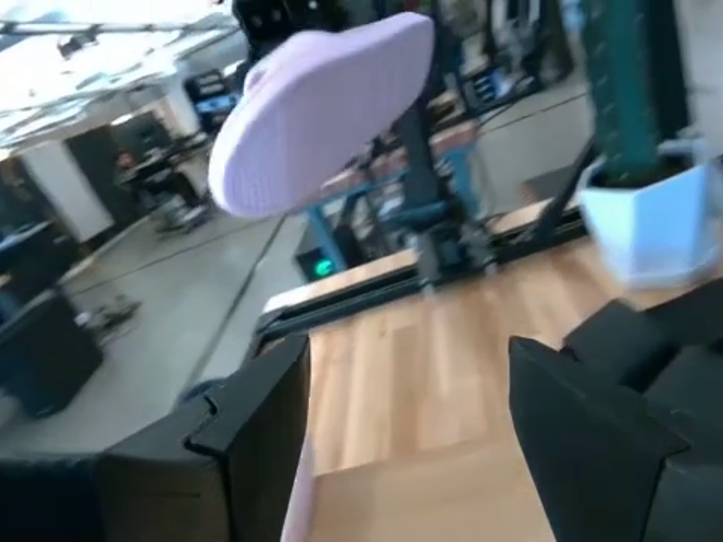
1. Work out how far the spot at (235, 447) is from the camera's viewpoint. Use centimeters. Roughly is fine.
6cm
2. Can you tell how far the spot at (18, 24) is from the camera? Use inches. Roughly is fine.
174in
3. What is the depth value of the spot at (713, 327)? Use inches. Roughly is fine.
18in
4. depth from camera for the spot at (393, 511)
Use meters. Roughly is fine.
0.29m
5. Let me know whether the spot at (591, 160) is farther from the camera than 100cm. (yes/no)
No
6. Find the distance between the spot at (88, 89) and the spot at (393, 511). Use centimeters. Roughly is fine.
575cm
